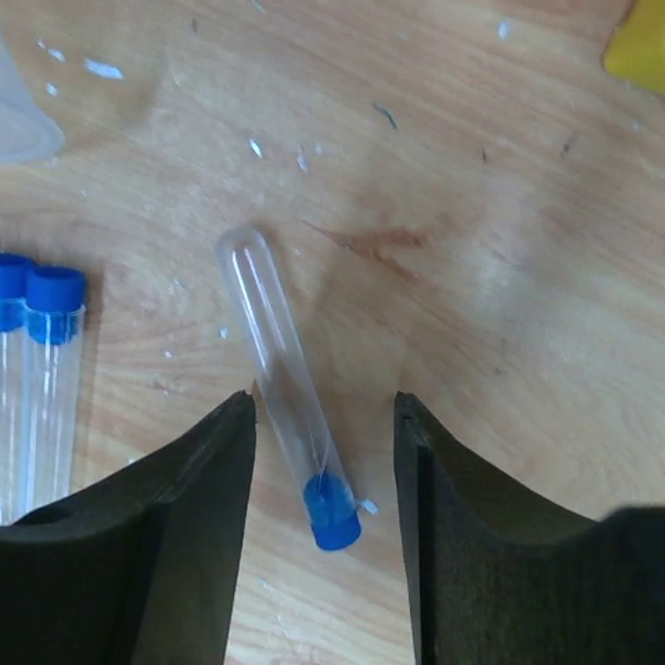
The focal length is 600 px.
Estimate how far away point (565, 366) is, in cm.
14.6
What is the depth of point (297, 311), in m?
0.147
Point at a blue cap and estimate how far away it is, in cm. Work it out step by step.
Pixel: (334, 522)
Opposite edges: (321, 473), (341, 548)
Span in the image = sqrt((341 - 321)^2 + (548 - 473)^2) = 78 px
Real span: about 2.2 cm
Depth = focal length * real span / span in the image = 600 * 2.2 / 78 = 16.9 cm
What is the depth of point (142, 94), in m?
0.134
